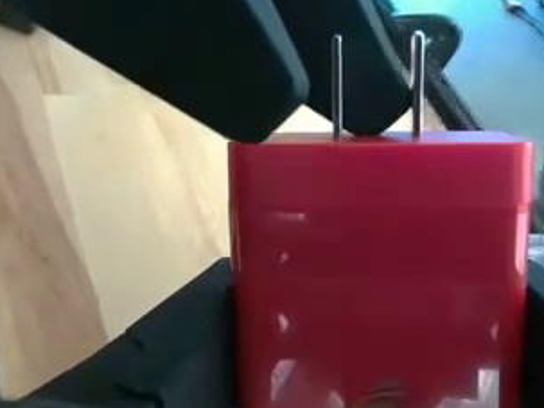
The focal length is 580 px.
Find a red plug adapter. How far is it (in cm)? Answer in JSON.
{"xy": [381, 220], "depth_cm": 8.4}
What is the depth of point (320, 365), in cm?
8.7
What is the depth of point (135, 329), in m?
0.07
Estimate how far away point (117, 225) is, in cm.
30.8
